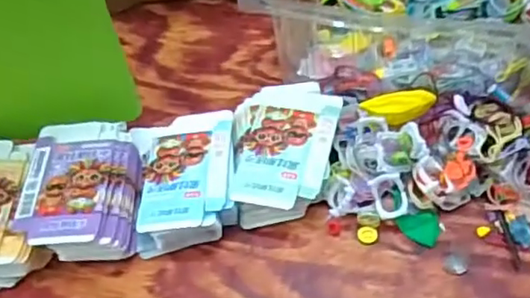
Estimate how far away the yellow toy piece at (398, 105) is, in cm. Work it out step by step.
Opposite edges: (362, 110), (437, 96)
True size ≈ 7.6 cm
Apparent size = √((437 - 362)² + (110 - 96)²) = 76 px
Focal length ≈ 590 px
Distance from the camera = focal length · true size / apparent size = 590 · 7.6 / 76 = 59.0 cm
